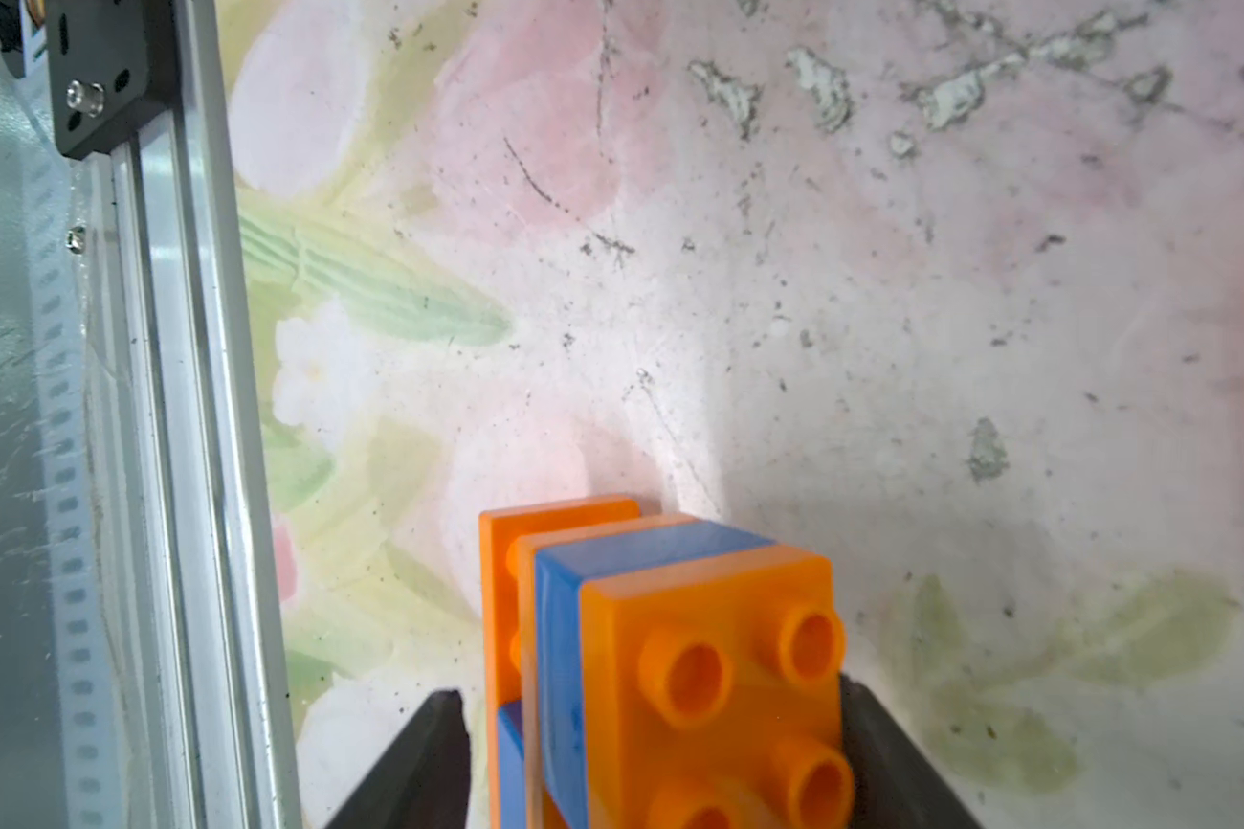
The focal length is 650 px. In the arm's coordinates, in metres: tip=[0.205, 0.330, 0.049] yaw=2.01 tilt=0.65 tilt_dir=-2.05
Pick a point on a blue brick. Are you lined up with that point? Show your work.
Blue brick: at (561, 695)
Where the gripper would land if lowered straight down: (642, 725)
Error right in the image ≈ -0.006 m
Error up in the image ≈ 0.009 m
Image right, in the arm's axes = (cos(yaw), sin(yaw)) = (cos(2.01), sin(2.01)) = (-0.425, 0.905)
Image up, in the arm's axes = (-sin(yaw), cos(yaw)) = (-0.905, -0.425)
Move = error right × image right + error up × image up = -0.006 × (-0.425, 0.905) + 0.009 × (-0.905, -0.425) = (-0.006, -0.009) m
Target = tip + move = (0.205, 0.330) + (-0.006, -0.009) = (0.199, 0.321) m
Distance to move = √((-0.006)² + (-0.009)²) = 0.011 m
Lined up (within 0.02 m)? 0.011 < 0.02, so yes
